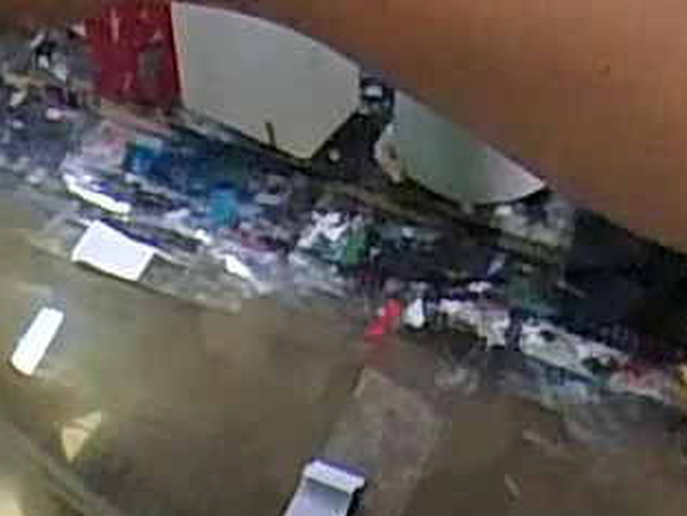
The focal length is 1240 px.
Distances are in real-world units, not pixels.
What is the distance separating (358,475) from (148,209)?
0.719 ft

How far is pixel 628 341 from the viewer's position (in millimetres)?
654

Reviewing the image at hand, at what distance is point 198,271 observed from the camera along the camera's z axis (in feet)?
2.27

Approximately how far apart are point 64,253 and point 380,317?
0.19m

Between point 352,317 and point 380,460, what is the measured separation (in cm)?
9.1

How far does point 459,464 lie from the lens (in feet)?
1.97

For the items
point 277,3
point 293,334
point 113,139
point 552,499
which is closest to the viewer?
point 277,3

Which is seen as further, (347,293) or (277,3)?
(347,293)

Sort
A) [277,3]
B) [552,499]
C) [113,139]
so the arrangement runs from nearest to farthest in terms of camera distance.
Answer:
[277,3]
[552,499]
[113,139]

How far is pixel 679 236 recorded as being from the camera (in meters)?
0.40

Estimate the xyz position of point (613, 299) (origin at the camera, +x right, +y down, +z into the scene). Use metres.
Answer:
(0.145, 0.022, 0.664)

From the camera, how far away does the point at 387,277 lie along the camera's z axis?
69.0 cm

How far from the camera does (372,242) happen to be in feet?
2.30

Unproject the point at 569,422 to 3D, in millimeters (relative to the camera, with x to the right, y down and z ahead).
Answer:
(114, 83, 624)

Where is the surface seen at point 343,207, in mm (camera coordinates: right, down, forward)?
(0, -29, 717)

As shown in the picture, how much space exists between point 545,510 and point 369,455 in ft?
0.29

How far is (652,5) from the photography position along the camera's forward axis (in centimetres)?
37.0

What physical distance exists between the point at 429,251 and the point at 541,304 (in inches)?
2.79

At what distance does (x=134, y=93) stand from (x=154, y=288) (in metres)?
0.14

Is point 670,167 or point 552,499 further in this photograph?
point 552,499

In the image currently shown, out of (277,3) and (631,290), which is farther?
(631,290)

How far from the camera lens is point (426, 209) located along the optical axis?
2.332ft

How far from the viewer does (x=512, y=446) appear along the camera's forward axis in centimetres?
61.1
